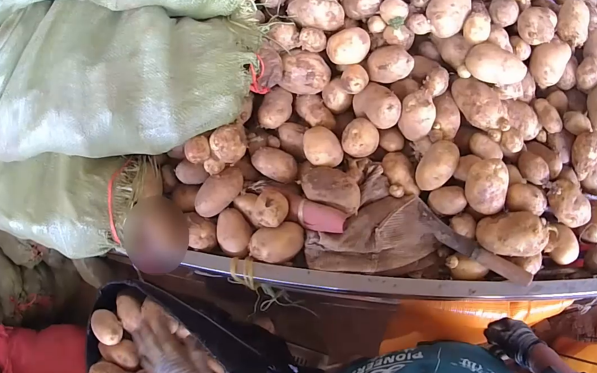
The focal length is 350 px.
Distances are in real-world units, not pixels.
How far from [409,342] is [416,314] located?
0.20m

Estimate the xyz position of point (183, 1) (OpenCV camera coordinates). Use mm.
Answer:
(-187, -290, 472)

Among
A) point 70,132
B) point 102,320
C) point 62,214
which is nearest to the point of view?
point 70,132

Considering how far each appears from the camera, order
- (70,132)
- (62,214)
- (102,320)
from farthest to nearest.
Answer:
(102,320)
(62,214)
(70,132)

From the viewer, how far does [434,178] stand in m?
0.50

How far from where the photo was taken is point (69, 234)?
0.50 metres

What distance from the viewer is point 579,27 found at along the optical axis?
41.8cm

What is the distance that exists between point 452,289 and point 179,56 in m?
0.54

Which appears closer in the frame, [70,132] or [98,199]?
[70,132]

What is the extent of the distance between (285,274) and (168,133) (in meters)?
0.28

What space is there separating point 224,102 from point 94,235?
309 mm

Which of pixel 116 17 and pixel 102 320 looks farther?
pixel 102 320

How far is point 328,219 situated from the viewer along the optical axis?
501mm

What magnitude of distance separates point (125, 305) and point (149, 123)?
41.6 cm

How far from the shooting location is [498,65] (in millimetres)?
439

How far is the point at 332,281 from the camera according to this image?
0.49 meters

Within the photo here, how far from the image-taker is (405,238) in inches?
19.98

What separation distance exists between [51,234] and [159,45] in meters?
0.37

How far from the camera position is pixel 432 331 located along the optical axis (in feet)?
2.56

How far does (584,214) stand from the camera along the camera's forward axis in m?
0.42

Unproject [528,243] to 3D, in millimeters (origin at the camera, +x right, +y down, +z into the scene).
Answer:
(325, 86, 410)

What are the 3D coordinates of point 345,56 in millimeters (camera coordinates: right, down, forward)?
(72, -203, 516)

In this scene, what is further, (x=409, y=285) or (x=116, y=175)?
(x=116, y=175)
